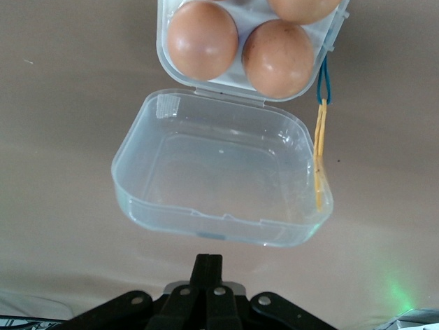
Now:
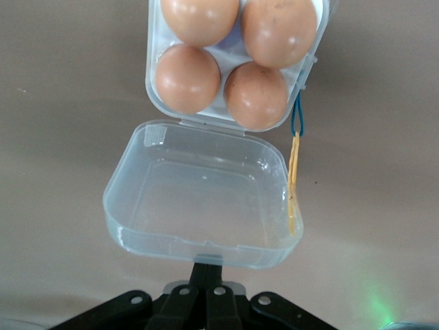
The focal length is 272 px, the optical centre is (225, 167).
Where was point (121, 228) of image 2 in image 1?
[132, 198]
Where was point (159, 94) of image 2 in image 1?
[172, 60]
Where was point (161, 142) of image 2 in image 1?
[175, 113]
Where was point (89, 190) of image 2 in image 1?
[101, 169]
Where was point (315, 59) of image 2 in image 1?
[346, 15]
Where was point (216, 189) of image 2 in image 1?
[233, 165]
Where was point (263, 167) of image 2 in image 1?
[285, 140]
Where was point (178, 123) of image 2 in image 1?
[192, 93]
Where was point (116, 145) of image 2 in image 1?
[127, 120]
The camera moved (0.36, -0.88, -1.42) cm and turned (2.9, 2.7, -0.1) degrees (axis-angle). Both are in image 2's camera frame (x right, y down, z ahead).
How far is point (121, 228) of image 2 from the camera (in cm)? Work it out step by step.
Match in image 1: (132, 198)
Lens distortion: small
With the camera's turn undone = (132, 198) rotated by (-2.9, -2.7, 0.1) degrees = (117, 213)
Parallax in y = 213 - 228 = -15 px
Pixels from centre = 213 - 167 = 46 px
Depth = (focal length * move down - pixels from centre * move ahead) / parallax = (272 * (-0.88) - 46 * (-1.42)) / (-15) = (-239.36 - (-65.32)) / (-15) = -174.04 / (-15) = 11.6 cm
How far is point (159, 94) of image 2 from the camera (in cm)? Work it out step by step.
Match in image 1: (172, 60)
Lens distortion: small
With the camera's turn undone = (172, 60) rotated by (-2.9, -2.7, 0.1) degrees = (160, 74)
Parallax in y = 74 - 94 = -20 px
Pixels from centre = 74 - 167 = -93 px
Depth = (focal length * move down - pixels from centre * move ahead) / parallax = (272 * (-0.88) - (-93) * (-1.42)) / (-20) = (-239.36 - 132.06) / (-20) = -371.42 / (-20) = 18.6 cm
